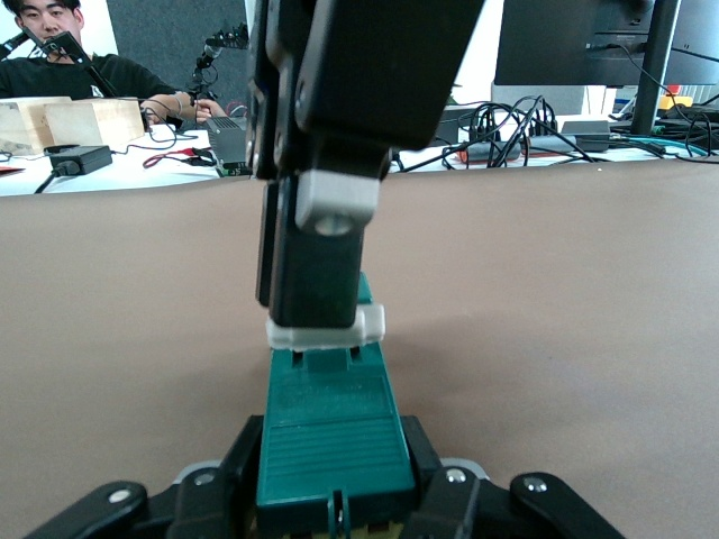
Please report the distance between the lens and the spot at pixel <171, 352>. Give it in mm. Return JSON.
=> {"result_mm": 219}
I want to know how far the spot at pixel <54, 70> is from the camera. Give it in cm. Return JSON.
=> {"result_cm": 151.4}
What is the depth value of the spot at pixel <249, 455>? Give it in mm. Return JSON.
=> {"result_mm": 132}
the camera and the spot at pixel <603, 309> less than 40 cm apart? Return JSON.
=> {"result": true}
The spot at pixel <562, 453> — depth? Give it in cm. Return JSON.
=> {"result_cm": 15.6}
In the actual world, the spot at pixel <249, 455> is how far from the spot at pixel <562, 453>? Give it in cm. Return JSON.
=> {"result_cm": 10.9}
